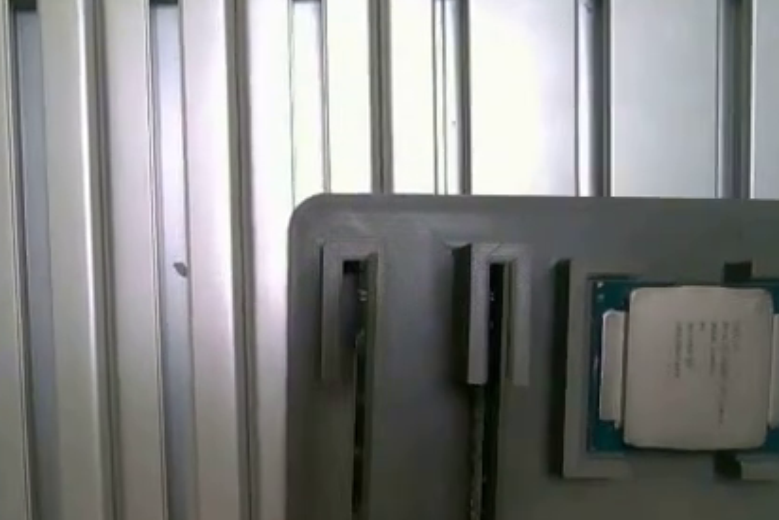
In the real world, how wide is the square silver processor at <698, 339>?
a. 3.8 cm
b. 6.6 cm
a

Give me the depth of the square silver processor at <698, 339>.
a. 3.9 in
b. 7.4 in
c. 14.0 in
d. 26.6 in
b

